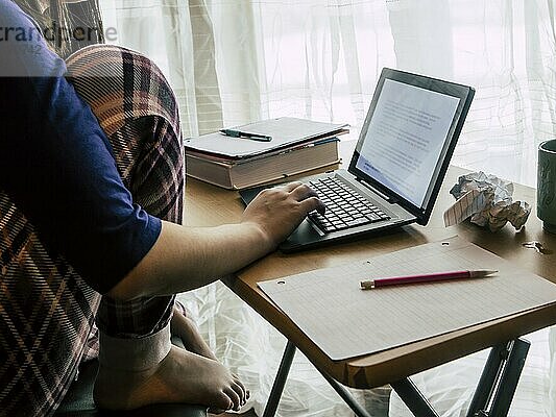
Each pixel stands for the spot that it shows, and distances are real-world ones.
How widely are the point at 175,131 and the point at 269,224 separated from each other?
6.4 inches

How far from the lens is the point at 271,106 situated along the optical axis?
1710 mm

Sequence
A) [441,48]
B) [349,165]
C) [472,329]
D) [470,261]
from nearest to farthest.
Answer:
[472,329] < [470,261] < [349,165] < [441,48]

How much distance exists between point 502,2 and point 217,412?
94 cm

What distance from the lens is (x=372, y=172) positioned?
1.16 meters

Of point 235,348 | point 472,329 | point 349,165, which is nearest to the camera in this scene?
point 472,329

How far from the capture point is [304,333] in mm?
746

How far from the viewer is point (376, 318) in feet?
2.49

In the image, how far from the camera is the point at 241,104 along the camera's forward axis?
1.72m

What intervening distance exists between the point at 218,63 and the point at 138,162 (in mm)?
876

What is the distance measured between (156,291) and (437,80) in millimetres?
484

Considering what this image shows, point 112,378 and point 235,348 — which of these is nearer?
point 112,378

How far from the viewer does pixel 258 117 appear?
1.72 m

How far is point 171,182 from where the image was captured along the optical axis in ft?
2.99

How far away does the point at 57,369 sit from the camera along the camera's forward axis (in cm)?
84

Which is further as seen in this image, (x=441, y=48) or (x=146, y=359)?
(x=441, y=48)

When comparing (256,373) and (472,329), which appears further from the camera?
(256,373)

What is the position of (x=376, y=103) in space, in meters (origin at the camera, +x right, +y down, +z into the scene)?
(0.15, -0.16, 1.21)

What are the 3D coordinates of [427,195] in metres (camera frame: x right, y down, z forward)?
(0.19, -0.02, 0.99)

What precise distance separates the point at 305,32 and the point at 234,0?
0.55ft

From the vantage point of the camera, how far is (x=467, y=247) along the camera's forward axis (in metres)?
0.93

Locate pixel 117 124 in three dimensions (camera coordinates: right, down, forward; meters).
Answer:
(-0.17, -0.09, 0.84)

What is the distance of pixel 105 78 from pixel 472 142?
93cm
